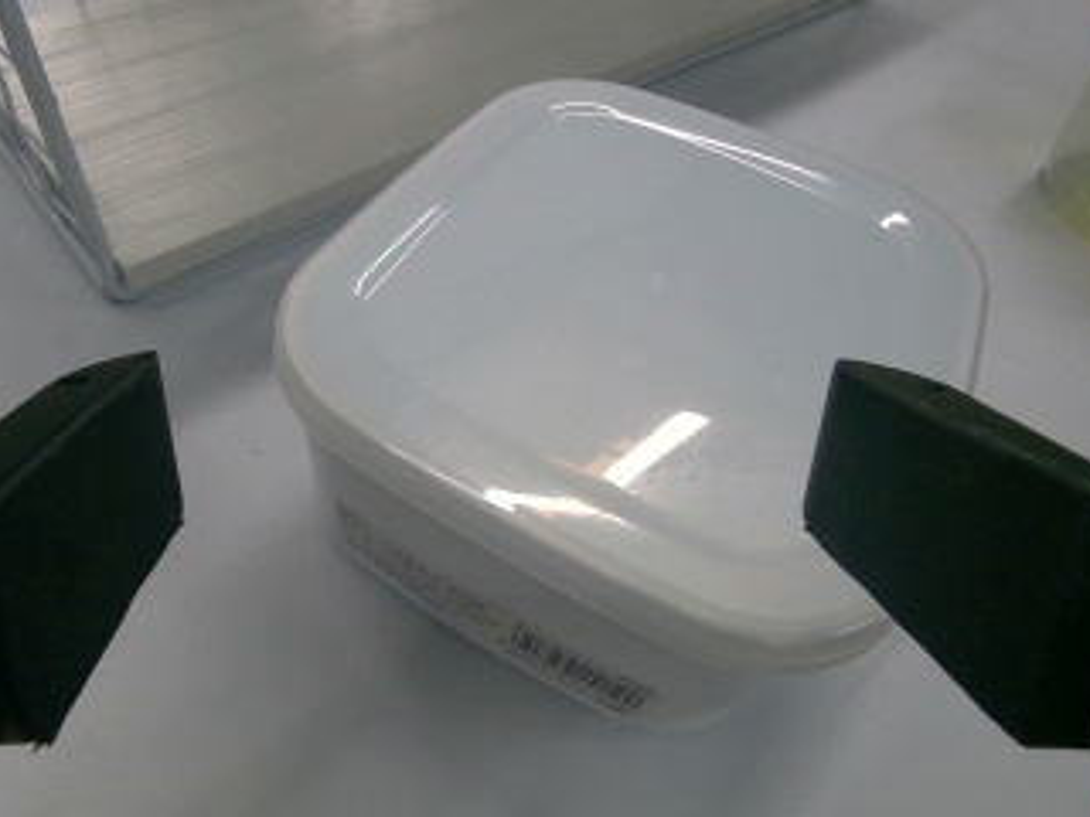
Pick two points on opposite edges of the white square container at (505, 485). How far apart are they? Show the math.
Real size ≈ 13.4 cm
Edges: (508, 661), (721, 120)
Size in pixels = √((721 − 508)² + (661 − 120)²) = 581 px
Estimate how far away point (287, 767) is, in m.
0.143
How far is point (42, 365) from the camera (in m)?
0.199
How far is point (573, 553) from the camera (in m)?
0.107
